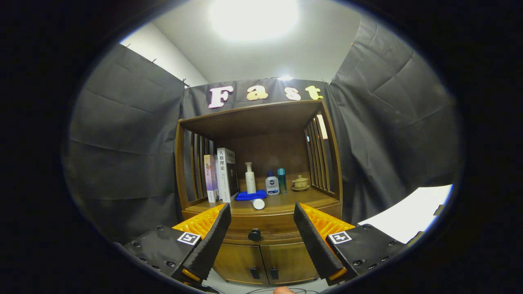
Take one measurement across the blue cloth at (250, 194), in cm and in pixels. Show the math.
True span ≈ 13.0 cm
Opposite edges: (236, 196), (266, 193)
Span in the image = √((266 − 236)² + (196 − 193)²) = 30 px
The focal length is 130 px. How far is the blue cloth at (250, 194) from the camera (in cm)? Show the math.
Depth = focal length × true span ÷ span in the image = 130 × 13.0 ÷ 30 = 56.3 cm
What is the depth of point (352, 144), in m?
1.029
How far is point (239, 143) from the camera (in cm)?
75.5
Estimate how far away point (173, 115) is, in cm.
102.2
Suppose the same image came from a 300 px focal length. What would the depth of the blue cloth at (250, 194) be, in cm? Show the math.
Depth = focal length × true span ÷ span in the image = 300 × 13.0 ÷ 30 = 130.0 cm
